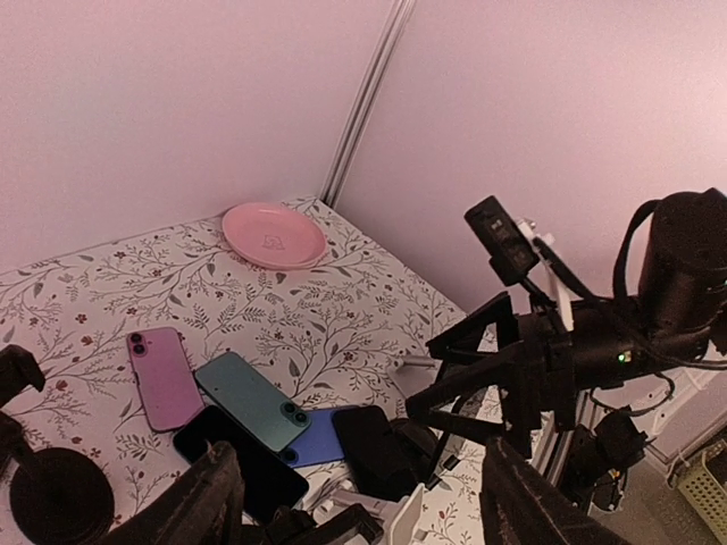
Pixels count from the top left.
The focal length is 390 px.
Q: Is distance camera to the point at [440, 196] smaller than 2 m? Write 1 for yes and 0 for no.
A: 1
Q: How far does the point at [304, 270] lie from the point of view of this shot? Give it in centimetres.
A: 68.2
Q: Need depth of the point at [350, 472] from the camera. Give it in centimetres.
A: 40.9
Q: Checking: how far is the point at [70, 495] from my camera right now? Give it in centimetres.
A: 25.1
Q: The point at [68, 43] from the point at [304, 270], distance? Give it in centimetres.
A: 52.0
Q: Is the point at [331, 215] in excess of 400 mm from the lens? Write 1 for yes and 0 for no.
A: 1
